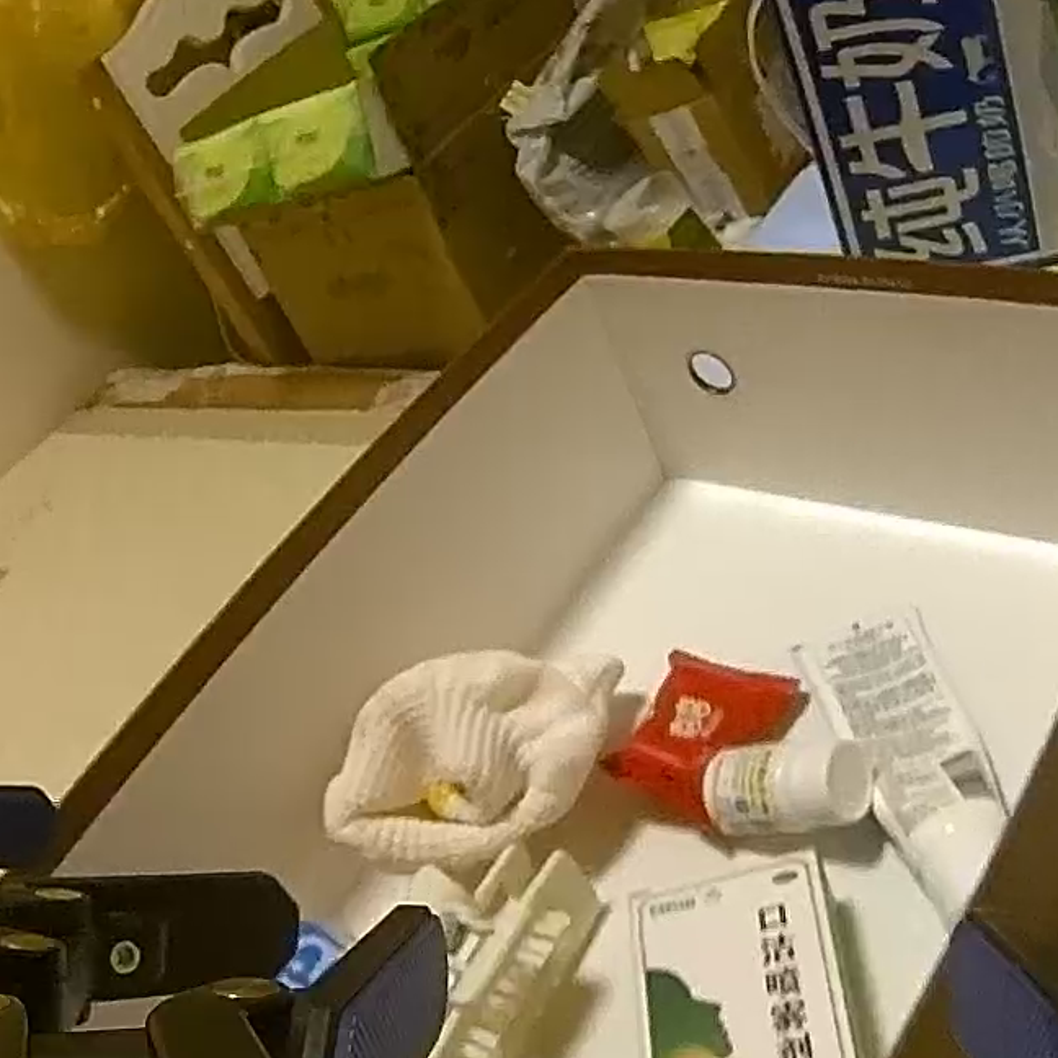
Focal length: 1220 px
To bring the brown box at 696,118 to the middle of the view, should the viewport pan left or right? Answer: Right.
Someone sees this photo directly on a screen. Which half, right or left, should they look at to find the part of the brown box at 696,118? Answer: Right.
